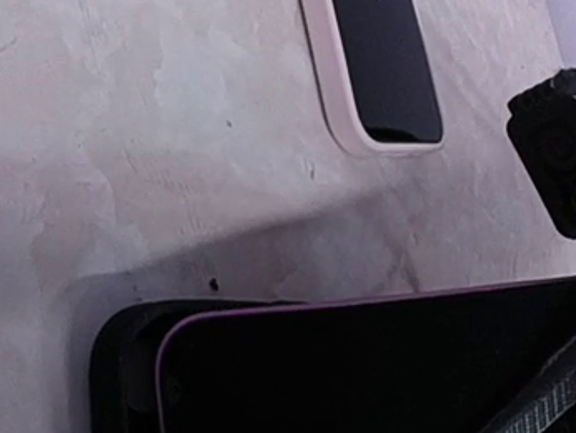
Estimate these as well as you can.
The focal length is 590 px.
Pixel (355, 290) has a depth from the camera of 0.19 m.
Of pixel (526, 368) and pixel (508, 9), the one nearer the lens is pixel (526, 368).
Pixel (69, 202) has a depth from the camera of 0.12 m.
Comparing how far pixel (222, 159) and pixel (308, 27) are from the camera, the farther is pixel (308, 27).
